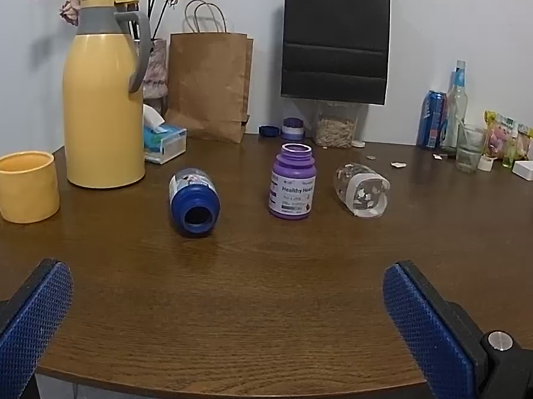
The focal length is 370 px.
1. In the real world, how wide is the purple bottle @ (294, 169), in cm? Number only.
6.1
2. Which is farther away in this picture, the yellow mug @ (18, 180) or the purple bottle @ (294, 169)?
purple bottle
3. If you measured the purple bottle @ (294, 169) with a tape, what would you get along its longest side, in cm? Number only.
10.7
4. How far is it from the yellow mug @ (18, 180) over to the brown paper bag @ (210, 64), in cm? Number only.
57.7
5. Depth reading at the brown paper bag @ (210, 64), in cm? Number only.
88.1
